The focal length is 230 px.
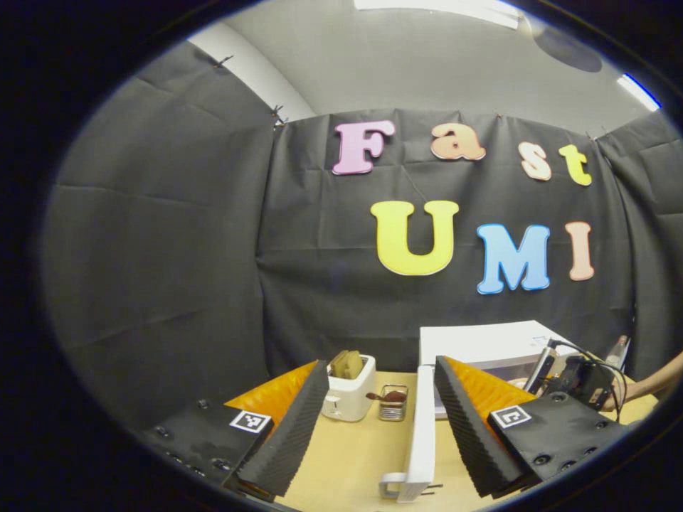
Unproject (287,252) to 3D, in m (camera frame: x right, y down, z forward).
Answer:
(-0.234, -0.016, 0.954)

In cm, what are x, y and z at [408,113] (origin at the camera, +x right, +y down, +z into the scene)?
(31.1, -85.9, 93.9)

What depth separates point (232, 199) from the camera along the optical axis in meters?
0.830

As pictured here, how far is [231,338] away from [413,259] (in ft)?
2.590

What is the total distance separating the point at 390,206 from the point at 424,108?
0.713m

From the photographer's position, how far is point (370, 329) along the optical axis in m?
0.845

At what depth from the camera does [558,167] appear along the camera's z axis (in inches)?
26.23

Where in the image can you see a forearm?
(663, 380)

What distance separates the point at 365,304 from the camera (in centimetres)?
85.8

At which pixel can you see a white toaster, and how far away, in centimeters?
[348,387], 47.0 centimeters

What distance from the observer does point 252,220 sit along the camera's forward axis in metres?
0.943

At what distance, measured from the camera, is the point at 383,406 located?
1.616ft

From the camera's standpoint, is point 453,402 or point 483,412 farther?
point 453,402

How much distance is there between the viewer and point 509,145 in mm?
760

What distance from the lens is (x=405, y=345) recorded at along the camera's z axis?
807 mm

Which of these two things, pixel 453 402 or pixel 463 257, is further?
pixel 463 257

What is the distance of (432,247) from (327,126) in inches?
34.96

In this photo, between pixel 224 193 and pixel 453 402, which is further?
pixel 224 193

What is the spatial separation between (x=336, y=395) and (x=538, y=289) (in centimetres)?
90.2

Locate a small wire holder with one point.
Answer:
(392, 407)
